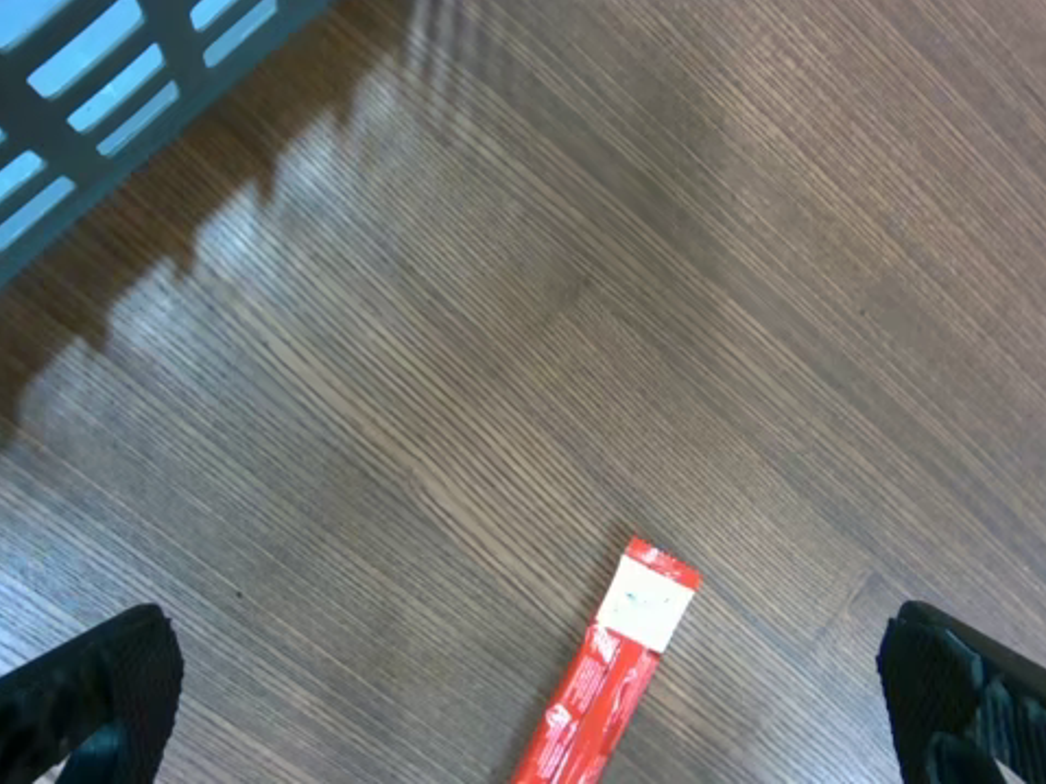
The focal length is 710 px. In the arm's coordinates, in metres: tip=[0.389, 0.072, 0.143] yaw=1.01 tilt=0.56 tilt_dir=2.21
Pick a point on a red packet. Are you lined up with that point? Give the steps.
Red packet: at (651, 590)
Where the gripper would land: (432, 515)
Offset right in the image ≈ 0.079 m
Offset up in the image ≈ -0.027 m
Image right, in the arm's axes = (cos(yaw), sin(yaw)) = (cos(1.01), sin(1.01)) = (0.532, 0.847)
Image up, in the arm's axes = (-sin(yaw), cos(yaw)) = (-0.847, 0.532)
Move = offset right × image right + offset up × image up = 0.079 × (0.532, 0.847) + (-0.027) × (-0.847, 0.532) = (0.065, 0.053) m
New position = tip + move = (0.389, 0.072) + (0.065, 0.053) = (0.454, 0.125) m
Distance to move = √(0.065² + 0.053²) = 0.084 m
Lined up (within 0.02 m)? 0.084 ≥ 0.02, so no
